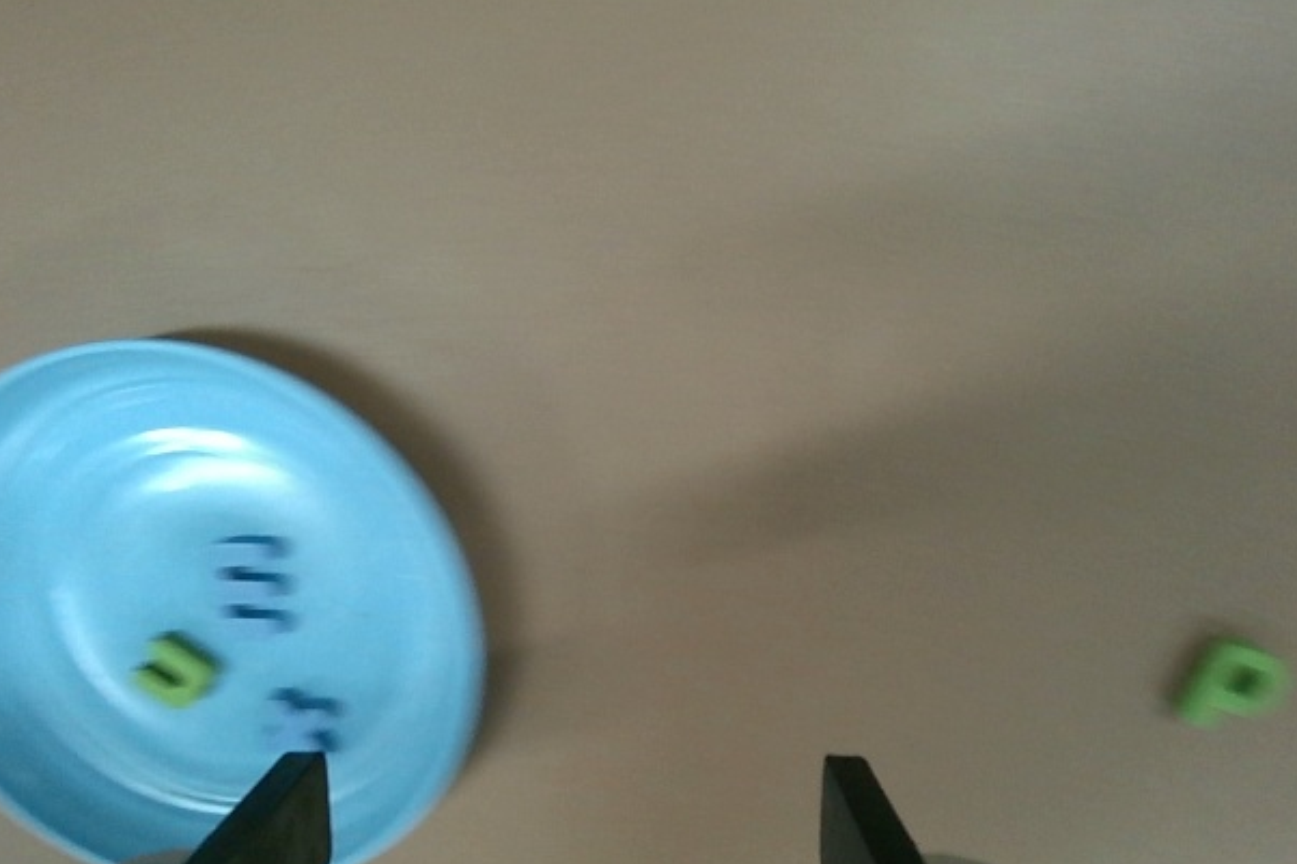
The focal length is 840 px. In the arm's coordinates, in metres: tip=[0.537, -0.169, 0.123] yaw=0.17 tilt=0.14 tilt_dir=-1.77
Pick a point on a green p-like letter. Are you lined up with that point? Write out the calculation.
Green p-like letter: pixel (1239, 679)
Where the gripper would land: (616, 583)
Error right in the image ≈ 0.217 m
Error up in the image ≈ -0.037 m
Image right, in the arm's axes = (cos(yaw), sin(yaw)) = (cos(0.17), sin(0.17)) = (0.986, 0.169)
Image up, in the arm's axes = (-sin(yaw), cos(yaw)) = (-0.169, 0.986)
Move = error right * image right + error up * image up = 0.217 * (0.986, 0.169) + (-0.037) * (-0.169, 0.986) = (0.220, 0.000) m
New position = tip + move = (0.537, -0.169) + (0.220, 0.000) = (0.757, -0.169) m
Length of the move = sqrt(0.220^2 + 0.000^2) = 0.220 m
Lined up (within 0.02 m)? 0.220 >= 0.02, so no
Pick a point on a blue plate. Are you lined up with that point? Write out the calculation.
Blue plate: pixel (197, 578)
Where the gripper would land: (616, 583)
Error right in the image ≈ -0.149 m
Error up in the image ≈ 0.003 m
Image right, in the arm's axes = (cos(yaw), sin(yaw)) = (cos(0.17), sin(0.17)) = (0.986, 0.169)
Image up, in the arm's axes = (-sin(yaw), cos(yaw)) = (-0.169, 0.986)
Move = error right * image right + error up * image up = -0.149 * (0.986, 0.169) + 0.003 * (-0.169, 0.986) = (-0.147, -0.022) m
New position = tip + move = (0.537, -0.169) + (-0.147, -0.022) = (0.390, -0.191) m
Length of the move = sqrt((-0.147)^2 + (-0.022)^2) = 0.149 m
Lined up (within 0.02 m)? 0.149 >= 0.02, so no
